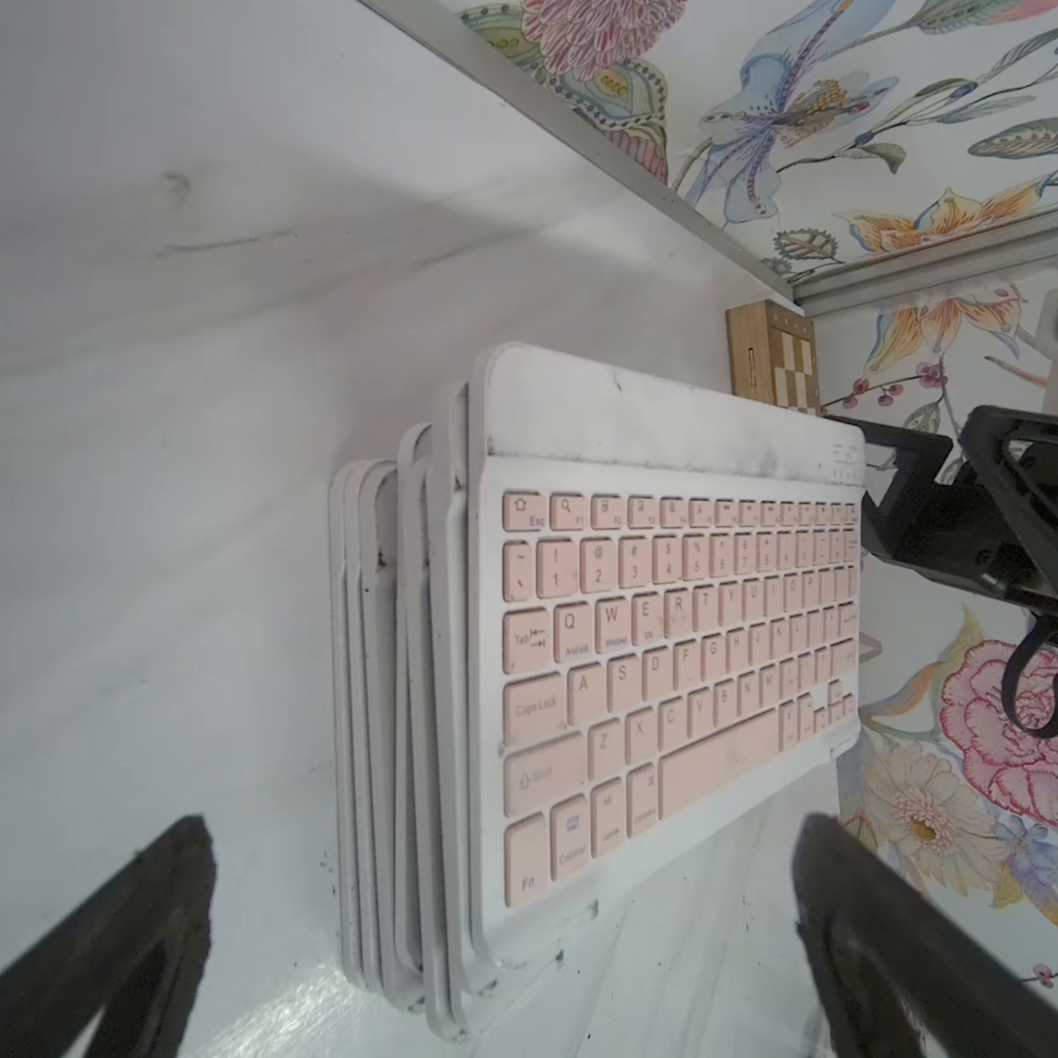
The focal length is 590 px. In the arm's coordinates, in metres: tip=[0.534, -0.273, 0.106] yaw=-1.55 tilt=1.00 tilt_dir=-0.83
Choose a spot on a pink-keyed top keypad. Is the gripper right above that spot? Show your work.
Pink-keyed top keypad: at (666, 659)
Going straight down, the gripper lands at: (247, 757)
Offset right in the image ≈ 0.104 m
Offset up in the image ≈ 0.018 m
Image right, in the arm's axes = (cos(yaw), sin(yaw)) = (cos(-1.55), sin(-1.55)) = (0.021, -1.000)
Image up, in the arm's axes = (-sin(yaw), cos(yaw)) = (1.000, 0.021)
Move = offset right × image right + offset up × image up = 0.104 × (0.021, -1.000) + 0.018 × (1.000, 0.021) = (0.020, -0.104) m
Goal = tip + move = (0.534, -0.273) + (0.020, -0.104) = (0.554, -0.377) m
Length of the move = √(0.020² + (-0.104)²) = 0.106 m
Lined up (within 0.02 m)? 0.106 ≥ 0.02, so no
